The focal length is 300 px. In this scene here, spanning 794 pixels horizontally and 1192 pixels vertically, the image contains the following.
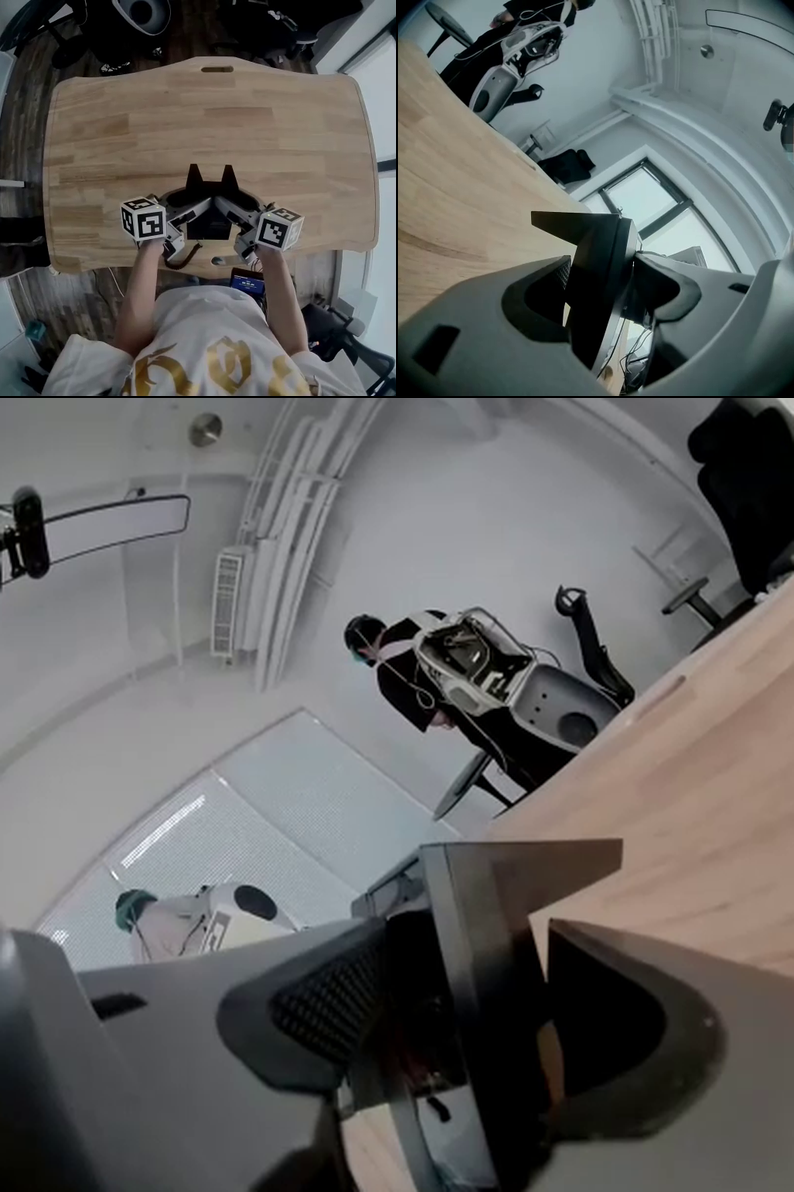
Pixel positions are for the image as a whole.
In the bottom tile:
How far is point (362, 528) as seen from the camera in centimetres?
182.1

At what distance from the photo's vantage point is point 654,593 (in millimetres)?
1099

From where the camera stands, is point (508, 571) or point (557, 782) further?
point (508, 571)

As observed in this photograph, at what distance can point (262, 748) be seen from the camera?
252.6 centimetres

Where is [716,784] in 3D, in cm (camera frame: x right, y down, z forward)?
(28.3, -0.5, 17.4)

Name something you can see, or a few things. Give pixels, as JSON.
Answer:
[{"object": "telephone", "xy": [494, 1002]}, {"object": "office chair", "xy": [759, 491]}]

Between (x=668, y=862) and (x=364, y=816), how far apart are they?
2.46 meters

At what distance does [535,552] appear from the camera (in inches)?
53.71

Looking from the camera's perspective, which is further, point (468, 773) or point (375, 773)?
point (375, 773)

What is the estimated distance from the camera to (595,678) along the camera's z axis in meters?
1.37

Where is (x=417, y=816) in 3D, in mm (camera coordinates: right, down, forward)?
(190, 215, 2806)

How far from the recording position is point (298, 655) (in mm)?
2831

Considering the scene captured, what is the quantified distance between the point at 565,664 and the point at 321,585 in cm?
212.9

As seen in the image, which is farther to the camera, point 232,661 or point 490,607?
point 232,661

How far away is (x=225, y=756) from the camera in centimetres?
235.8

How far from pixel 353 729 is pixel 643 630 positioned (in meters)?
2.56

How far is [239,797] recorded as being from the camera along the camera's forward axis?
88.92 inches

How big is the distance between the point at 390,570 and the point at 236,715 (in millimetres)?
1781
